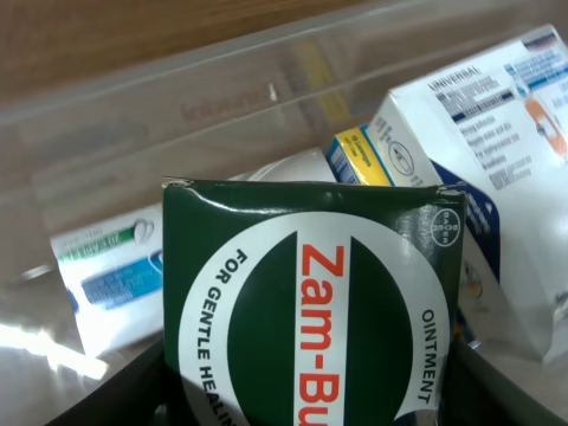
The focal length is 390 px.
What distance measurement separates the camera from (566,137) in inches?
5.17

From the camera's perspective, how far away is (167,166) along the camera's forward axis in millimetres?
202

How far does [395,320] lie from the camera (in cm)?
7.1

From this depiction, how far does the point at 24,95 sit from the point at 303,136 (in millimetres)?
147

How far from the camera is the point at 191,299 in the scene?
0.240ft

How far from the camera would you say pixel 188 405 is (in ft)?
0.245

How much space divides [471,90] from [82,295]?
6.52 inches

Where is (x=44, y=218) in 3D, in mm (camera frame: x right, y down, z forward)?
(-114, 3, 192)

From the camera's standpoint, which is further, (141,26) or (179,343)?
(141,26)

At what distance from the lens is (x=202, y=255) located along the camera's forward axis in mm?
73

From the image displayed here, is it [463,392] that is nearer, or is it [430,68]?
[463,392]

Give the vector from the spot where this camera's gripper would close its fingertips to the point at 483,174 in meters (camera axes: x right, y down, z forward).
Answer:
(0.062, -0.047, 0.032)

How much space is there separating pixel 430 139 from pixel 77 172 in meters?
0.168

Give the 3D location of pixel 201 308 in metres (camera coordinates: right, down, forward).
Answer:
(-0.015, 0.018, 0.073)

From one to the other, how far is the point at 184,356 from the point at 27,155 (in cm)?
17.5

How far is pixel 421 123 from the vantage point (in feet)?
0.435

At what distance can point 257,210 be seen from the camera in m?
0.071

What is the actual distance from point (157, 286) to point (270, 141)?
0.097 m

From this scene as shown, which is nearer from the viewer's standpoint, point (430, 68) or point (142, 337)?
point (142, 337)

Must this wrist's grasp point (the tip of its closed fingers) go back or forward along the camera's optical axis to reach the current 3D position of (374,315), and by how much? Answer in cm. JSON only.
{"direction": "back", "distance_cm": 2.4}

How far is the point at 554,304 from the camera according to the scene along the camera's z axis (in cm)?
11.9

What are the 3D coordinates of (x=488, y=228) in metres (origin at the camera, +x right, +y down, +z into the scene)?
(0.069, 0.005, 0.125)

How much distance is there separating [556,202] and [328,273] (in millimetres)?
104

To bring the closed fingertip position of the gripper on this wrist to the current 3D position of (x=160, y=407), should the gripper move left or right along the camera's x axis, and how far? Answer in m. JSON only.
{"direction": "left", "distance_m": 0.030}

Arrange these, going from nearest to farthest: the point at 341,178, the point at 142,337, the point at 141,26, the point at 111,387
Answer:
the point at 111,387, the point at 142,337, the point at 341,178, the point at 141,26

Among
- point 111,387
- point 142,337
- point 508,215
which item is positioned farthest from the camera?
point 142,337

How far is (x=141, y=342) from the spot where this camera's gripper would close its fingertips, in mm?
90
